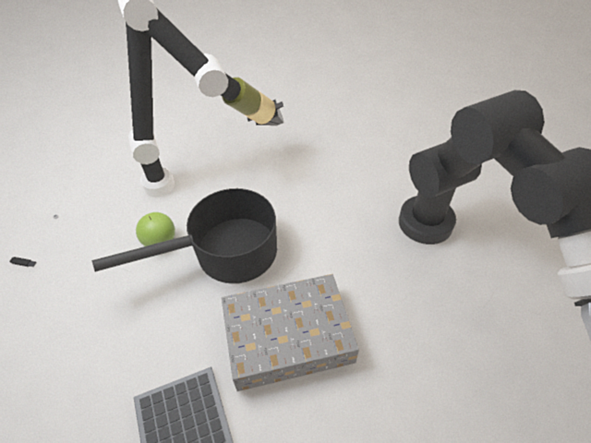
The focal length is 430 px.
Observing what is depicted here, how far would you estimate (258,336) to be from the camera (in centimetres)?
70.5

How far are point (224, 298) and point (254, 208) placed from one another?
0.729 ft

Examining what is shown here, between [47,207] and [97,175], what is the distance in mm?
131

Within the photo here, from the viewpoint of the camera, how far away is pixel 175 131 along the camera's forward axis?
113.7cm

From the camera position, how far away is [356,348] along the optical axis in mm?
688

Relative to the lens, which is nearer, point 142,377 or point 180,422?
point 180,422

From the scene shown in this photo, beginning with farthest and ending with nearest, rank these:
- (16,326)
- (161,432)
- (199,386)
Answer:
(16,326)
(199,386)
(161,432)

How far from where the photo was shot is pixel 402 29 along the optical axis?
4.788 feet

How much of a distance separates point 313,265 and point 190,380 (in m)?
0.31

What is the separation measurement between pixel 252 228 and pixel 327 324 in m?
0.29

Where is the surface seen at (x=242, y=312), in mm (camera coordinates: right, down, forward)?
(-91, 156, 733)

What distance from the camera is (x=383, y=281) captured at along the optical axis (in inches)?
32.78

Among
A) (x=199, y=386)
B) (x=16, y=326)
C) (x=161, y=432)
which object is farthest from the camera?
(x=16, y=326)

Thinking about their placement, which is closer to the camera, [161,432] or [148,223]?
[161,432]

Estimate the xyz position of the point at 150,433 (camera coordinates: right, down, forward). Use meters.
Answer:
(-0.220, 0.322, 0.651)

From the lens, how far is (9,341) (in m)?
0.77

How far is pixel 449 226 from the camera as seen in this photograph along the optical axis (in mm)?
870

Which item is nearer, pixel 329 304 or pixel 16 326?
pixel 329 304

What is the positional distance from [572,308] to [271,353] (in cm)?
55.7

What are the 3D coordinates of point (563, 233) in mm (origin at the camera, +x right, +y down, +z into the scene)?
(372, 17, 595)

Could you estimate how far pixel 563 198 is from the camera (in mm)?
571

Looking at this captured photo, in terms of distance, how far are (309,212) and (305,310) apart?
27.5 cm

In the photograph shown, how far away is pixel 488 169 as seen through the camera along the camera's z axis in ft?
3.35
